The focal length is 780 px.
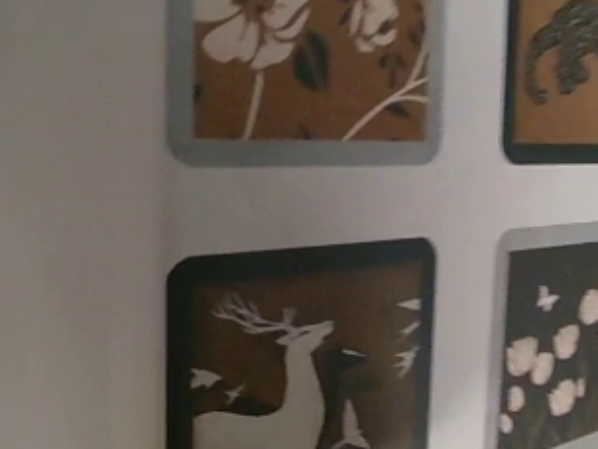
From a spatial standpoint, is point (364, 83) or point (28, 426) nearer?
point (364, 83)

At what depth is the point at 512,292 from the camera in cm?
11.5

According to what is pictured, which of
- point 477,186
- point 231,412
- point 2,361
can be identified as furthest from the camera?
point 2,361

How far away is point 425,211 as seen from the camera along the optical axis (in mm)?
101

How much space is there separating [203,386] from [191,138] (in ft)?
0.087

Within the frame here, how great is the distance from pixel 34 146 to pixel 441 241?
58mm

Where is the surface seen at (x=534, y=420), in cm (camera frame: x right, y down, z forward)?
(3.6, 3.0, 12.1)

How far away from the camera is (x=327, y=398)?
0.308ft

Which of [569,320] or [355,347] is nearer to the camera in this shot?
[355,347]

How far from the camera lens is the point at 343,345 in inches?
3.73

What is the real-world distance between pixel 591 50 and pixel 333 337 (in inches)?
2.42

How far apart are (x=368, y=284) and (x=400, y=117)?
0.068 feet

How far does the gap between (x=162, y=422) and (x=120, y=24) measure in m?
0.041

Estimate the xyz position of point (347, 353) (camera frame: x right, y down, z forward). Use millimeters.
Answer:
(6, 16, 95)

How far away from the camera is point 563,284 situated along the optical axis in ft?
0.400

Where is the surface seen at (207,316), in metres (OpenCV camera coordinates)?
(-0.010, 0.010, 0.083)

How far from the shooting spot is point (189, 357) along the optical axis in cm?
8.2

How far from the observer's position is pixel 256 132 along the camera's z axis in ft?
0.274

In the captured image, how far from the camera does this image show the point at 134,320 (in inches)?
3.19

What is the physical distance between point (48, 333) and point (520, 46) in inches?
3.01

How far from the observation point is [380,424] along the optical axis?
0.100 metres

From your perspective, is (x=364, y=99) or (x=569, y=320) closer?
(x=364, y=99)

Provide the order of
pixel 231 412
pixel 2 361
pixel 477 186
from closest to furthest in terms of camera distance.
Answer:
pixel 231 412 → pixel 477 186 → pixel 2 361
